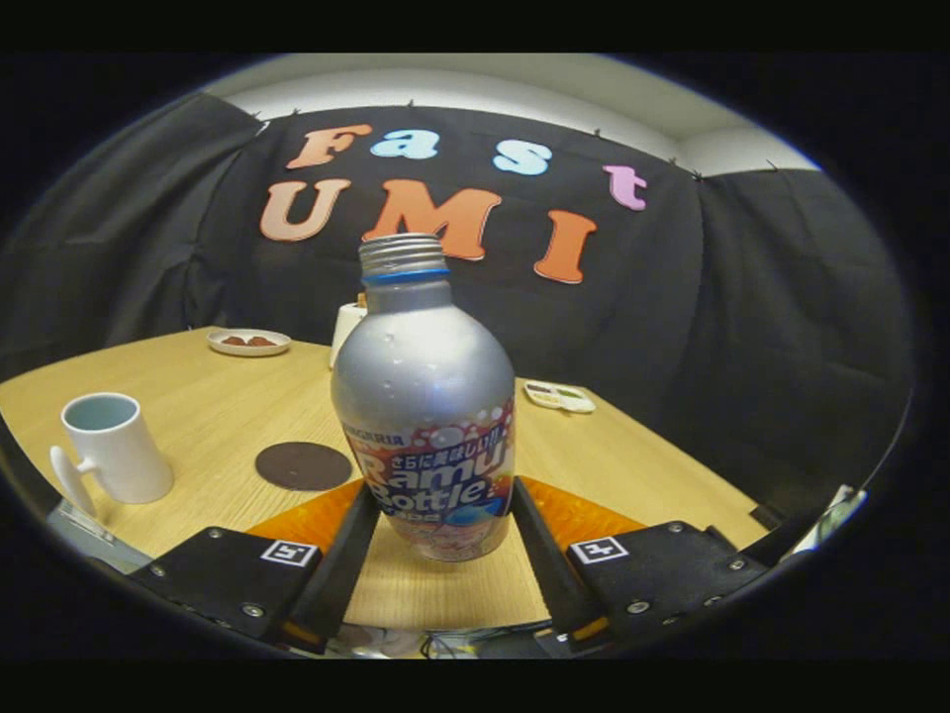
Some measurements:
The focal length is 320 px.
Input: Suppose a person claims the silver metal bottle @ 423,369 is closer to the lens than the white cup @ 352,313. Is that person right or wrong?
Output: Right
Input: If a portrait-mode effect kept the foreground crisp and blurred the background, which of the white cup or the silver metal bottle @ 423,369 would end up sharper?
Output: The silver metal bottle
